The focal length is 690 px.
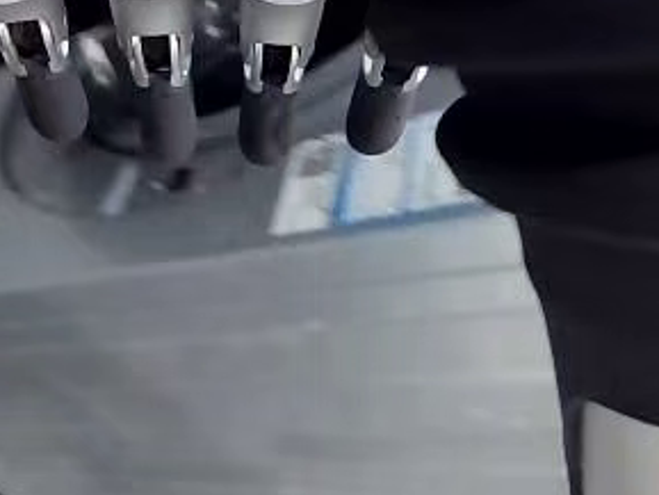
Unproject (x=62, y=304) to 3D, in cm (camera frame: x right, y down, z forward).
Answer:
(-16.6, 3.5, 42.0)

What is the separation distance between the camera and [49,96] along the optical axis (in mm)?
155

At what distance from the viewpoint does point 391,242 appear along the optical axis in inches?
12.60

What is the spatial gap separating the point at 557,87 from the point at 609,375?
1.69 inches

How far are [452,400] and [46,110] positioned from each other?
1.047 feet

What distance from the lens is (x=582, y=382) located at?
100 millimetres

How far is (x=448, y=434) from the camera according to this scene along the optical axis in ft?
1.486

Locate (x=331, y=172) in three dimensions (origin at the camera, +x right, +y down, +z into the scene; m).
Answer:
(0.001, -0.036, 0.329)

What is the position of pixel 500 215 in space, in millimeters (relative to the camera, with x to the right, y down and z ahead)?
(71, -13, 292)

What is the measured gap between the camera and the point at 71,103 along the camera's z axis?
161mm

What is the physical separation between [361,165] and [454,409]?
7.18 inches

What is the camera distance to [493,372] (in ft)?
1.257

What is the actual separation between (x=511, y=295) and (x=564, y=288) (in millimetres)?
254

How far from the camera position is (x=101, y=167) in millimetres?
438

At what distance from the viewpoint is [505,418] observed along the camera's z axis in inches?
16.52

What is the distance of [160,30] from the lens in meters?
0.147

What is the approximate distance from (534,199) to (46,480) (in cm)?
72.3
